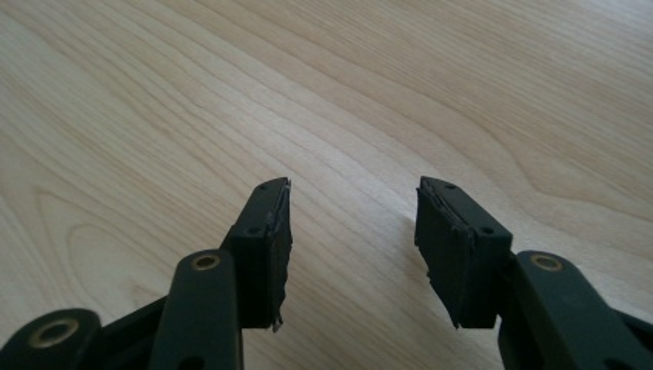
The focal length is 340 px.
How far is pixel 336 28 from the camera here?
0.159 meters

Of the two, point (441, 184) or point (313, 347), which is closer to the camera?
point (441, 184)

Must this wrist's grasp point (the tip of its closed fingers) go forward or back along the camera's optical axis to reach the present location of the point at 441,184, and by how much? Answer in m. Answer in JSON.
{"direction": "back", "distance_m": 0.020}

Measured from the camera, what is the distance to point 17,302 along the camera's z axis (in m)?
0.136

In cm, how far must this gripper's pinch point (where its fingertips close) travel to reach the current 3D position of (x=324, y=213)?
2.1

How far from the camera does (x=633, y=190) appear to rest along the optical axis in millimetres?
119

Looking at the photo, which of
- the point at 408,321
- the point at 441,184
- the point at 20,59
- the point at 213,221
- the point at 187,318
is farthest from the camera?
the point at 20,59

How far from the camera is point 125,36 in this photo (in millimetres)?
177

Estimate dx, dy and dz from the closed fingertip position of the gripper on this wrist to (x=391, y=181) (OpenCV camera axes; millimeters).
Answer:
(17, -8, 19)

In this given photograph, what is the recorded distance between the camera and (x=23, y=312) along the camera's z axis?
0.134m

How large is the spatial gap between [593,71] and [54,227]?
23.7 cm

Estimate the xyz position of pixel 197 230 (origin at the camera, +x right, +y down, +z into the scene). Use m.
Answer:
(-0.052, 0.019, 0.136)

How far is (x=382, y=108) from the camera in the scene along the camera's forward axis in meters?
0.142

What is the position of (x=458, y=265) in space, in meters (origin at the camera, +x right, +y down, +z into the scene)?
(0.029, 0.018, 0.073)

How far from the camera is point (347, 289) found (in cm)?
12.1

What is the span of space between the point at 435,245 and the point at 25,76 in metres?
0.221

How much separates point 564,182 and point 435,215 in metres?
0.072

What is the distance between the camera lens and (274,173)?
13.9cm

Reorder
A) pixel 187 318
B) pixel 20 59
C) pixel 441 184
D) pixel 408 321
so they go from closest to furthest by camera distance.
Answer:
1. pixel 187 318
2. pixel 441 184
3. pixel 408 321
4. pixel 20 59

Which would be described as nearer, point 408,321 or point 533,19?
point 408,321

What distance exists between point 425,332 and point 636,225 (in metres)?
0.082

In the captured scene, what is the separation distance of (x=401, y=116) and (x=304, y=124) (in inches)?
1.62

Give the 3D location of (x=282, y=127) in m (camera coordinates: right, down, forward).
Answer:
(-0.019, -0.025, 0.146)

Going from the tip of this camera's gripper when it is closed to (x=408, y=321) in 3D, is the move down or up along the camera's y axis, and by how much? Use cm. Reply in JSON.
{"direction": "down", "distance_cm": 4.0}

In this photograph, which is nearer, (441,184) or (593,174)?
(441,184)

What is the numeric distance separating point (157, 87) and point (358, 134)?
0.102 m

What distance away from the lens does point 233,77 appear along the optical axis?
15.8 centimetres
